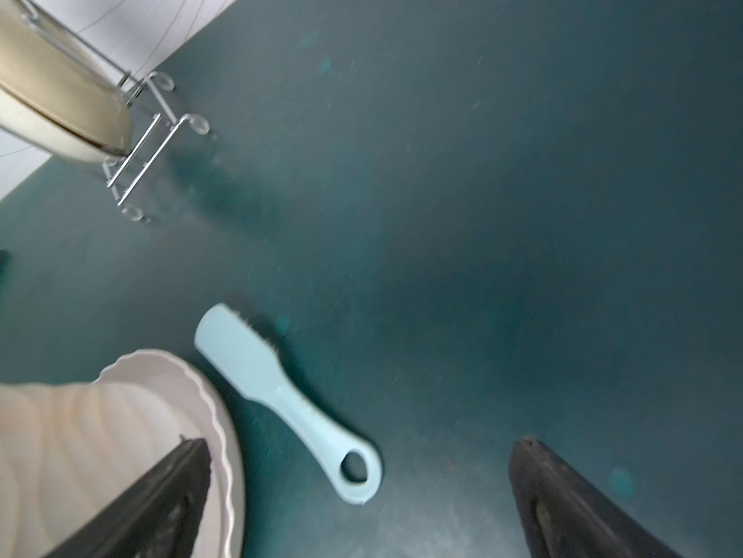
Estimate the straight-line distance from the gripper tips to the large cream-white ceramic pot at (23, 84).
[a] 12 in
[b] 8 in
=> [a]
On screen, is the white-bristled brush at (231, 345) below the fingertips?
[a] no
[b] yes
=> [a]
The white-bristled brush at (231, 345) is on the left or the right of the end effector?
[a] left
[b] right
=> [a]
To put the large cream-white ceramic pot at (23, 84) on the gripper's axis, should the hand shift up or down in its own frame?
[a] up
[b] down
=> [a]
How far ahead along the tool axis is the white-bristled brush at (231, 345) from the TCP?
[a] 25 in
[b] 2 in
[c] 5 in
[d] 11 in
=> [c]
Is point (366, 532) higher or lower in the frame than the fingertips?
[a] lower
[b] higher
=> [a]
